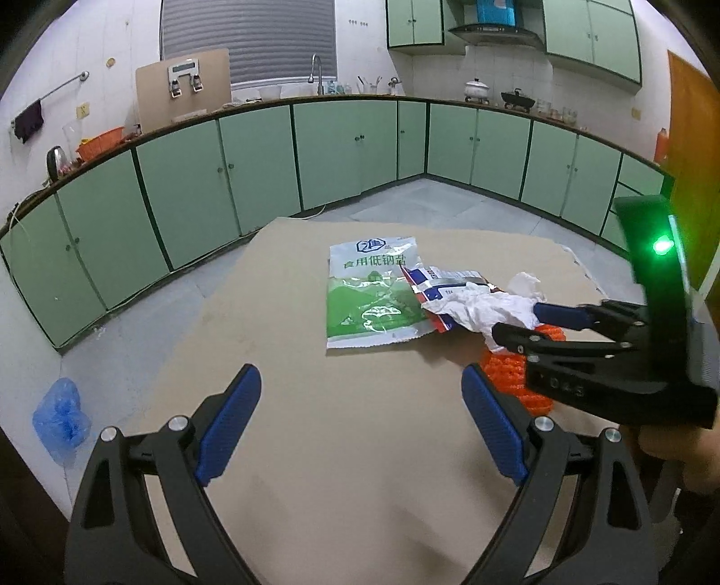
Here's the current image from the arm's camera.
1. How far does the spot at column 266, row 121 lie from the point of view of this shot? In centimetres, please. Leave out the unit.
120.3
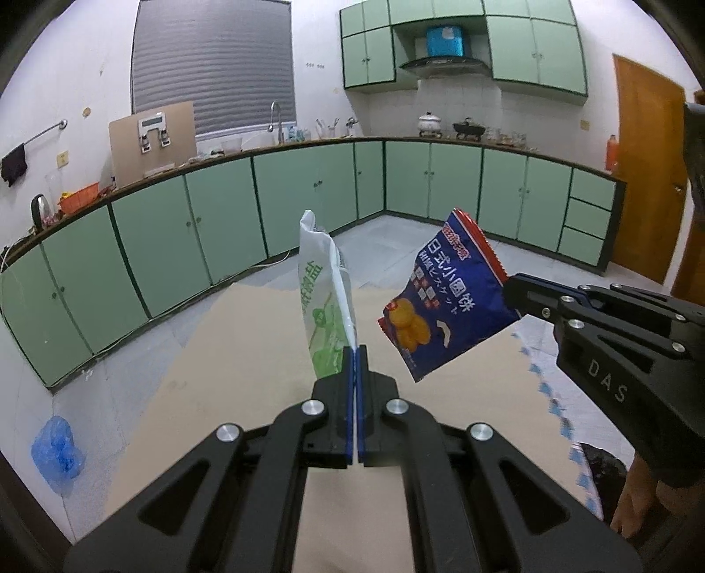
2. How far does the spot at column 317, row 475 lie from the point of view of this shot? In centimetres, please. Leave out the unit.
23.0
